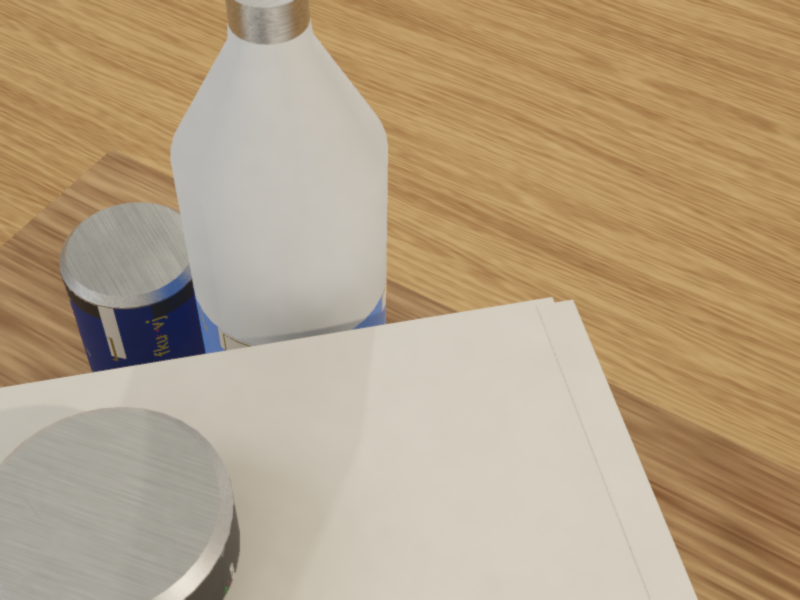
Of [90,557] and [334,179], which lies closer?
[90,557]

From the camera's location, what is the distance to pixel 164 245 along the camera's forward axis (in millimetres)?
599

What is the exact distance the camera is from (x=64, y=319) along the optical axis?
0.707 meters

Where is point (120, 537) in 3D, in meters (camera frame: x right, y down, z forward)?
(-0.090, 0.076, 0.372)

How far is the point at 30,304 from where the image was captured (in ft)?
2.342

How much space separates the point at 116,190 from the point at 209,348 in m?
0.282

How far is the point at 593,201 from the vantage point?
1636 mm

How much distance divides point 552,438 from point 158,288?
0.235m

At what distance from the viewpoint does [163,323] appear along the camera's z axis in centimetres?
59.4

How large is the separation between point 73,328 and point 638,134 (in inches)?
47.10

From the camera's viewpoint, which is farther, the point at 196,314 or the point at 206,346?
the point at 196,314

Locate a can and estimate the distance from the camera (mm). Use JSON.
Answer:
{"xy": [132, 286], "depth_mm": 581}

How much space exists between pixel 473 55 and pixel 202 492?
60.57 inches

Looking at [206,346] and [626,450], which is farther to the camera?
[206,346]

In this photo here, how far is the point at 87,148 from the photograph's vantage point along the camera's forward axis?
5.538 feet

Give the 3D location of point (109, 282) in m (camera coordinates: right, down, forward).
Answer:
(-0.146, -0.009, 0.582)

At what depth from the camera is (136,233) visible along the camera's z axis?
60.4 cm

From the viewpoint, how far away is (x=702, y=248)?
158.2cm
